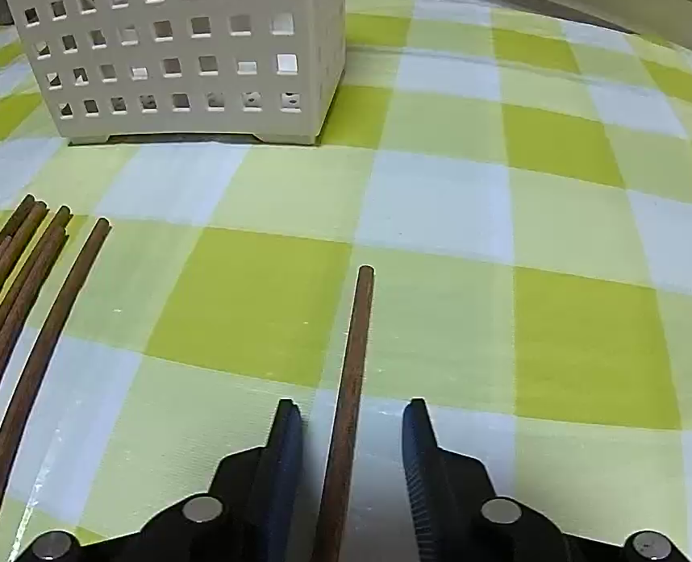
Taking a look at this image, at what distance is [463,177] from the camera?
7.88 inches

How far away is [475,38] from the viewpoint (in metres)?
0.297

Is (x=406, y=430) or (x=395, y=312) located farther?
(x=395, y=312)

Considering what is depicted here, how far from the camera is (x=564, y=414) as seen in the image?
0.132m

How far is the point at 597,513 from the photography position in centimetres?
11.2

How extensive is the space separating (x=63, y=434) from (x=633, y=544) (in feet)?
0.492

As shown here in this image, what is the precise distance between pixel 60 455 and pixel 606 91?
32.3 centimetres

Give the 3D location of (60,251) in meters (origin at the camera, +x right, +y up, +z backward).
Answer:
(-0.117, 0.013, -0.181)

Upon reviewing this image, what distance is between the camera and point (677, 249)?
17.3cm

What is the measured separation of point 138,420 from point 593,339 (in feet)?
0.474

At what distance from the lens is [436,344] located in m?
0.149

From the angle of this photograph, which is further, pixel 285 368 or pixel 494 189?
pixel 494 189

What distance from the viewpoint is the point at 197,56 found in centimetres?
18.3

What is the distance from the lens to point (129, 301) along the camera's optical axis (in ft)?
0.533

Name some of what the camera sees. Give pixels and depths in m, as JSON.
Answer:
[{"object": "separate chopstick", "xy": [348, 449], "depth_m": 0.128}]

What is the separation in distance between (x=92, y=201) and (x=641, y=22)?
17.76 inches

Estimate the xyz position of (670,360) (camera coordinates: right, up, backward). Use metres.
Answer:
(0.109, -0.026, -0.141)

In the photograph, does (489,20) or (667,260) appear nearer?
(667,260)
